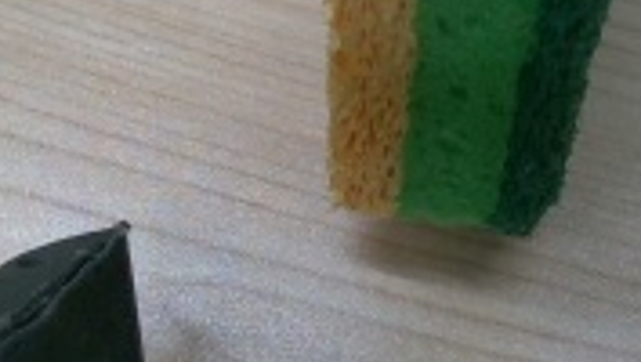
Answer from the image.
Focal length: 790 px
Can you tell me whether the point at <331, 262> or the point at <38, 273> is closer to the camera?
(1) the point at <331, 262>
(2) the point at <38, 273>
(2) the point at <38, 273>
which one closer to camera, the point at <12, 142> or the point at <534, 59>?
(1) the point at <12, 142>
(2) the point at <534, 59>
(2) the point at <534, 59>
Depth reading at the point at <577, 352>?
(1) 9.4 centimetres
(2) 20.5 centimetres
(1) 9.4 centimetres
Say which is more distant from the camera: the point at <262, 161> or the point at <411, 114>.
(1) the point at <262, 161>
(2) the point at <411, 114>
(1) the point at <262, 161>
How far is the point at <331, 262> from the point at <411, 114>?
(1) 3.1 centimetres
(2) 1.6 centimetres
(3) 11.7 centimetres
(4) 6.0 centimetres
(1) 3.1 centimetres
